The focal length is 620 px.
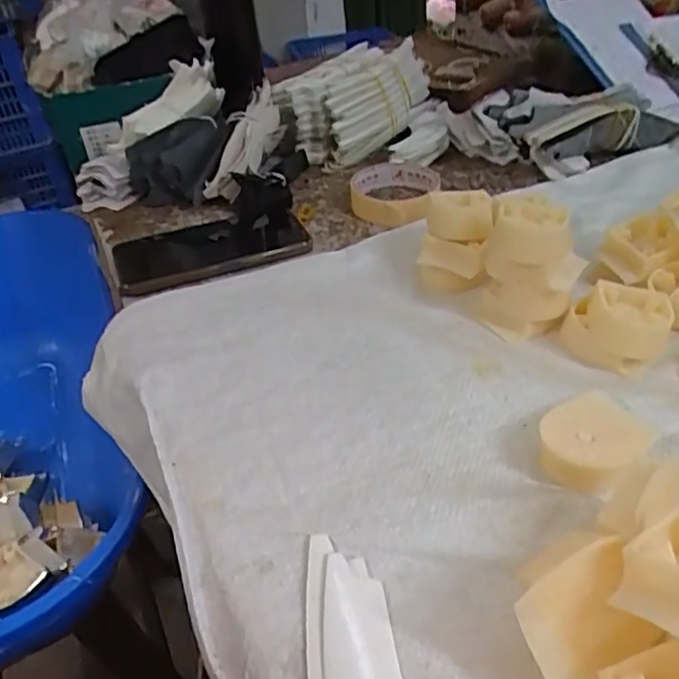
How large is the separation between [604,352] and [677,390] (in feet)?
0.159

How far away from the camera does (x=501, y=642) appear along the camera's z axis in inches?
10.77

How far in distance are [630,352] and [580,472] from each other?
115mm

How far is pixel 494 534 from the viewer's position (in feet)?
1.032

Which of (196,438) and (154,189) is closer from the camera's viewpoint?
(196,438)

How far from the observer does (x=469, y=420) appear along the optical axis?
0.380m

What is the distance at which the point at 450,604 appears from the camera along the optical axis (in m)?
0.292

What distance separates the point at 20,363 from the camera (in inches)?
32.00

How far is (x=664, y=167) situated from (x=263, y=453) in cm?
50.8

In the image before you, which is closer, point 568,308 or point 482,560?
point 482,560

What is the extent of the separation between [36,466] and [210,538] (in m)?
0.440

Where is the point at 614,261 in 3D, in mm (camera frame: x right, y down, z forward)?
(210, -60, 476)

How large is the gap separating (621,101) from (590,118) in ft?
0.174

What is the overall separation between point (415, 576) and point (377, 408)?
115 millimetres

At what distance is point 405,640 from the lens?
281 mm

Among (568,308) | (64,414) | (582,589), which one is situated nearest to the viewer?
(582,589)

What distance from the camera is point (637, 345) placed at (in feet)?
1.320

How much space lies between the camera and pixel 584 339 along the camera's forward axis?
414mm

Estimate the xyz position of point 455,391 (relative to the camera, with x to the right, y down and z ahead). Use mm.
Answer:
(74, 33, 396)

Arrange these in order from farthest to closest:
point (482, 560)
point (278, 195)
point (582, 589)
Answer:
point (278, 195)
point (482, 560)
point (582, 589)

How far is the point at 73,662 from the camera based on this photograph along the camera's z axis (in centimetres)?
93.7

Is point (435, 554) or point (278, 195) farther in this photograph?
point (278, 195)

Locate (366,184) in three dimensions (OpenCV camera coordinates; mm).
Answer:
(28, -160, 643)
